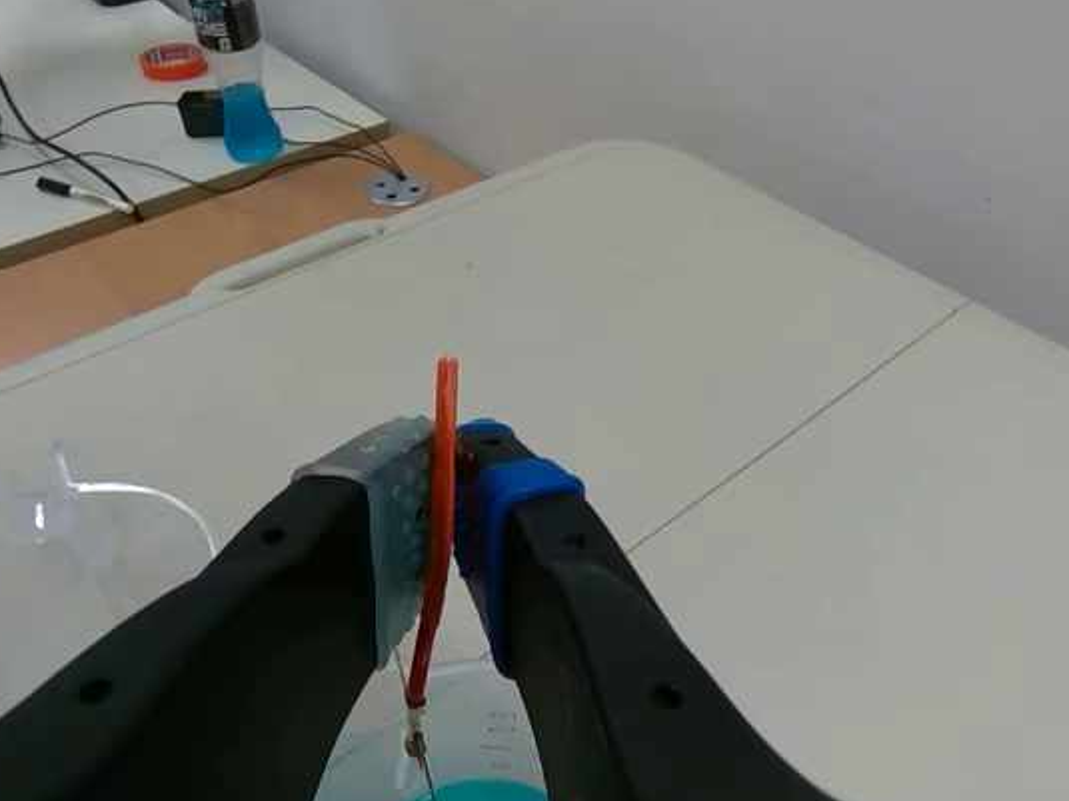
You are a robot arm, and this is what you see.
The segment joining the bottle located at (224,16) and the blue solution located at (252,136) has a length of 14.3 cm.
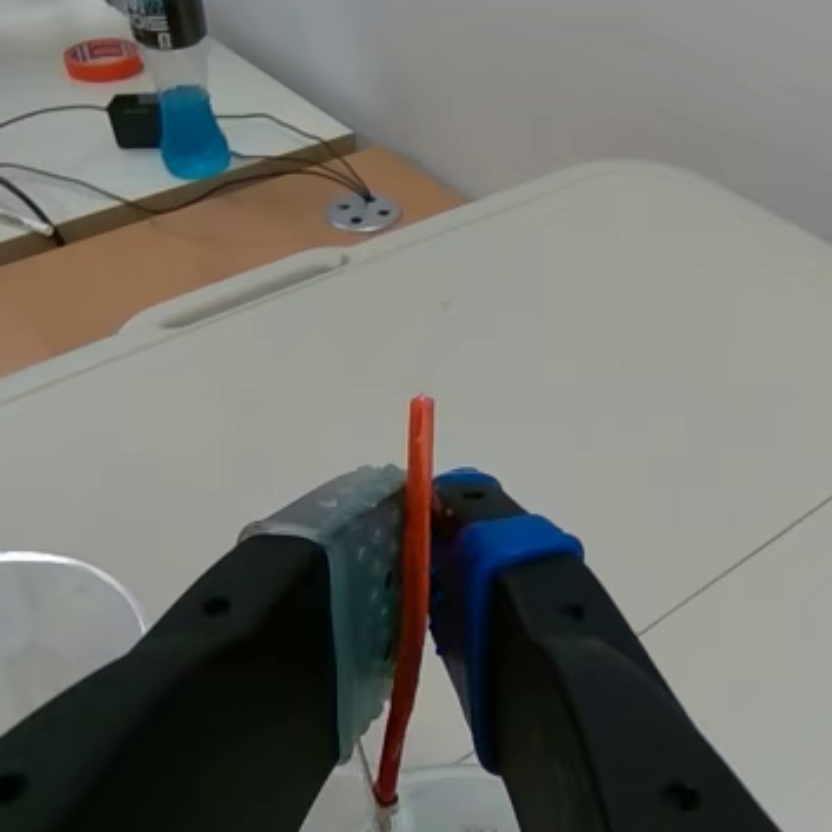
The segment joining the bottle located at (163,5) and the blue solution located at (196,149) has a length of 14.7 cm.
